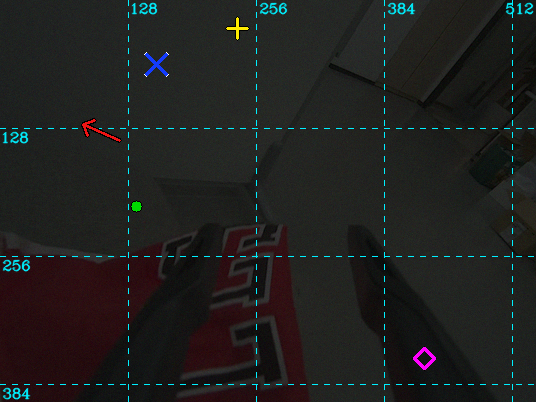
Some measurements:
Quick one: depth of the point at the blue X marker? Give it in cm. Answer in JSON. {"result_cm": 60.2}
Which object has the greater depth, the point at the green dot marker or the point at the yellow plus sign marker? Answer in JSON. {"result": "point at the yellow plus sign marker"}
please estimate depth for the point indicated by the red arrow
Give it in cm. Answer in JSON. {"result_cm": 61.3}
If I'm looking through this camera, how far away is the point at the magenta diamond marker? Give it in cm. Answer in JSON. {"result_cm": 6.0}
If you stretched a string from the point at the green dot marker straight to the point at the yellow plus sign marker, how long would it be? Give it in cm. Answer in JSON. {"result_cm": 44.9}
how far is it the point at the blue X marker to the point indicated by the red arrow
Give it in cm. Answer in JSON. {"result_cm": 17.8}
